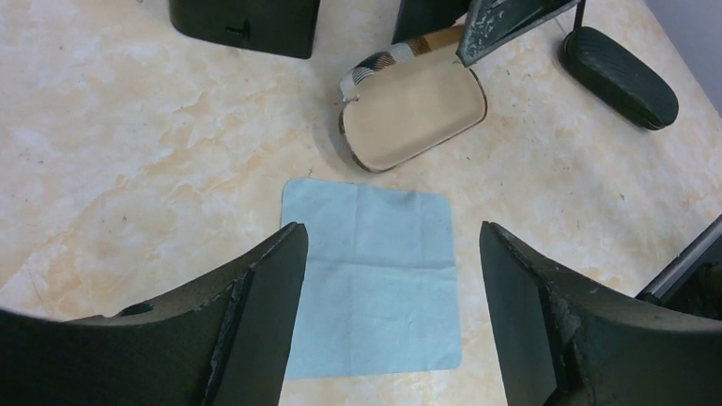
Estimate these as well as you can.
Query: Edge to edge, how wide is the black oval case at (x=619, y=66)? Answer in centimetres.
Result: 6.1 centimetres
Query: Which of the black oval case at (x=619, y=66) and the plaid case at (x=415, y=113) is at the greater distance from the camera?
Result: The black oval case
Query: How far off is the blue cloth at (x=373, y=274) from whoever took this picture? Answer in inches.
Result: 11.7 inches
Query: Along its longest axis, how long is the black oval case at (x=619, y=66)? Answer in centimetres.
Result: 16.2 centimetres
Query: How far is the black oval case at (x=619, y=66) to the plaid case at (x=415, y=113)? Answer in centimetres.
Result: 26.6 centimetres
